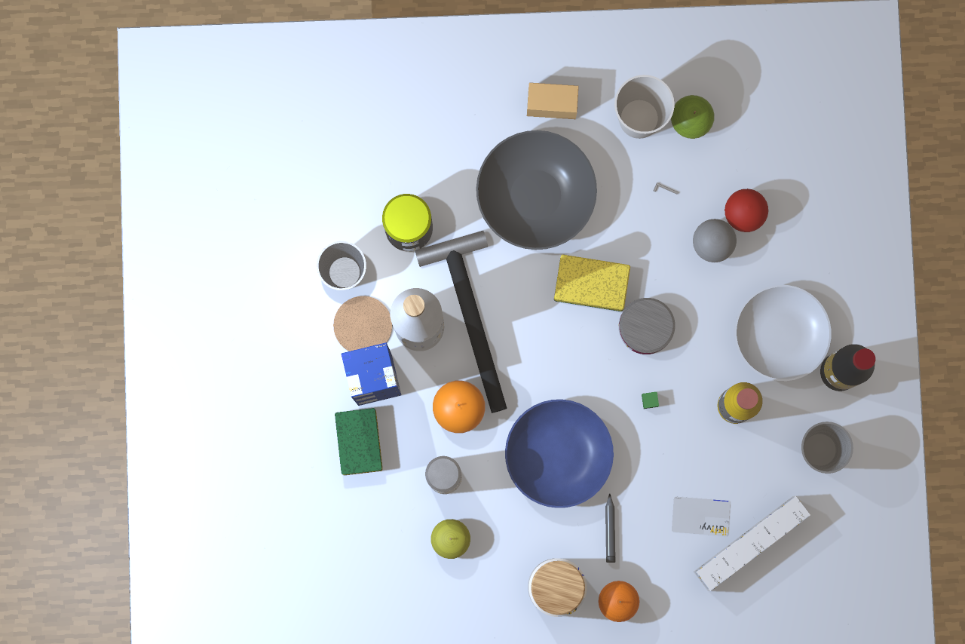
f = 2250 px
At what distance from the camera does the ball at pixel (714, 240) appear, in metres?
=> 3.41
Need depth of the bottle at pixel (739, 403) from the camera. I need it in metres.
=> 3.29
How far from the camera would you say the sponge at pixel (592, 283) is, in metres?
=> 3.44
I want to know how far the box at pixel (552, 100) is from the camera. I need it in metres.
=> 3.44
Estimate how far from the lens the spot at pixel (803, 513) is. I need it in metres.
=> 3.39
